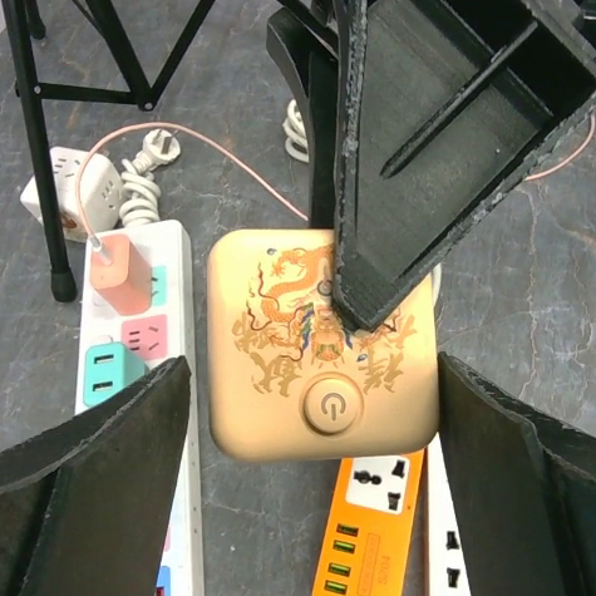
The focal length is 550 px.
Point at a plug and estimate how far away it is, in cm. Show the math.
Pixel: (121, 270)
Endpoints: (120, 234), (120, 315)
Span in pixels = 315 - 234 = 81 px
Real span: about 5.8 cm
Distance = focal length * real span / span in pixels = 550 * 5.8 / 81 = 39.4 cm
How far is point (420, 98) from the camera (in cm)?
13.5
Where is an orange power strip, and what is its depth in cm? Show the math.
Pixel: (360, 571)
Endpoints: (329, 519), (412, 533)
Span in pixels = sqrt((412 - 329)^2 + (533 - 519)^2) = 84 px
Real span: about 4.9 cm
Distance = focal length * real span / span in pixels = 550 * 4.9 / 84 = 32.1 cm
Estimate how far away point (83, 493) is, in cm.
8.1
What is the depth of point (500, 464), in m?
0.096
